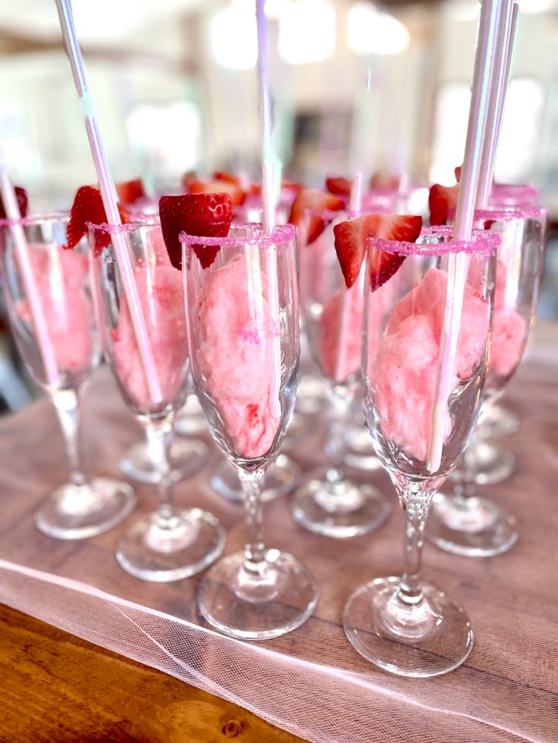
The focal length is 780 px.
- Where along the depth axis is the pink cotton candy located at (238, 357), counting from the camera?
- Looking through the camera, the pink cotton candy located at (238, 357) is about 0.334 m away.
- Where along the depth axis is pixel (449, 567), counting from the camera?
- Looking through the camera, pixel (449, 567) is about 0.401 m away.
- Where along the depth axis is the glass foot base located at (407, 630), counting from the camera?
- Looking through the camera, the glass foot base located at (407, 630) is about 0.362 m away.
- Where along the depth axis is the strawberry slice located at (379, 257), counting from the camera?
- Looking through the camera, the strawberry slice located at (379, 257) is about 0.318 m away.
- Where along the depth axis is the sugared glass rim located at (441, 248), counting from the camera?
- Looking through the camera, the sugared glass rim located at (441, 248) is about 0.297 m away.
- Where along the depth axis is the champagne flute located at (410, 431), counting from the camera?
- Looking through the camera, the champagne flute located at (410, 431) is about 0.330 m away.
- Does pixel (327, 337) lie farther from the camera than the glass stem located at (414, 544)? True or false?
- True
- How much distance separates the camera from pixel (484, 476)?
- The estimated depth of pixel (484, 476) from the camera is 0.490 m.
